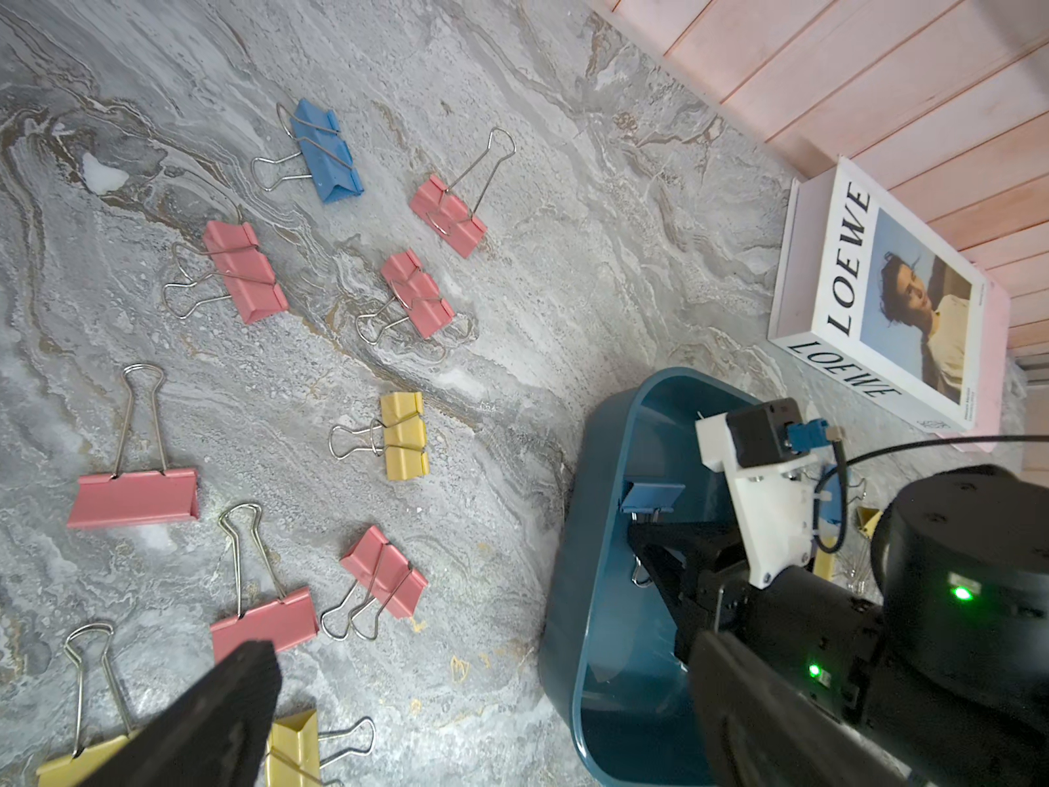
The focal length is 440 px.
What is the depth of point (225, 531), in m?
0.25
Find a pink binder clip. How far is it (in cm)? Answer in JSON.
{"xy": [152, 496], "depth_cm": 22.5}
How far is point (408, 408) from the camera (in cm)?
27.4
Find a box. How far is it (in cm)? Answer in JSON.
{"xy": [878, 309], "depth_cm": 41.5}
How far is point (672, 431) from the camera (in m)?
0.36
